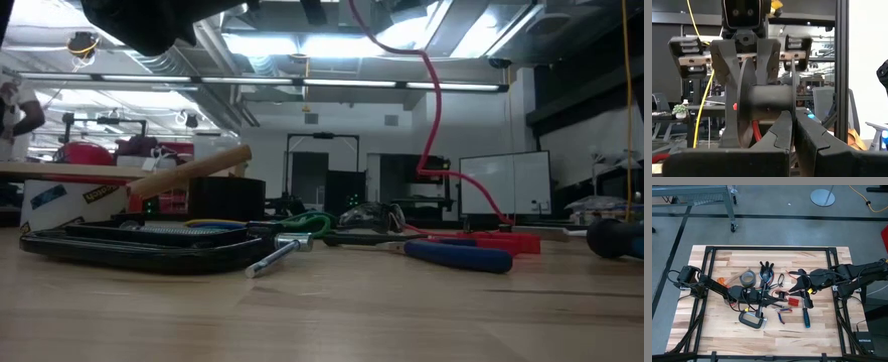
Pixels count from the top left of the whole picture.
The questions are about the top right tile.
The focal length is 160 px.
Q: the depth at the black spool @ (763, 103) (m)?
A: 0.115 metres.
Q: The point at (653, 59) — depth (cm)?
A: 297.0 centimetres.
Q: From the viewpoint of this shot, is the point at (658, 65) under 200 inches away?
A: Yes.
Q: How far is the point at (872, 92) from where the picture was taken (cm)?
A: 261.2 centimetres.
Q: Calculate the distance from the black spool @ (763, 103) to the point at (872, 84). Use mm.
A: 3053 millimetres.
